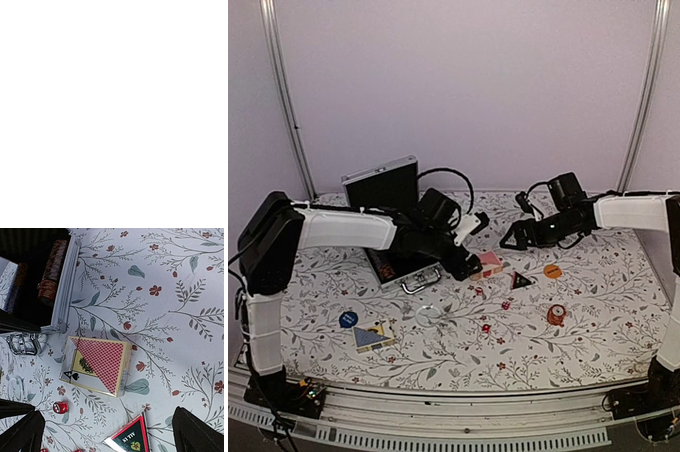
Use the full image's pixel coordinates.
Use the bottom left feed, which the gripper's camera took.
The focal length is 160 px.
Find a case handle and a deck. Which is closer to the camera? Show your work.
Case handle: at (25, 343), depth ≈ 28.8 cm
Deck: at (97, 365), depth ≈ 19.0 cm
Depths: 19.0 < 28.8
Closer: deck
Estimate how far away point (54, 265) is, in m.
0.256
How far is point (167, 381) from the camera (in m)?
0.166
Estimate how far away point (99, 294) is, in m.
0.241
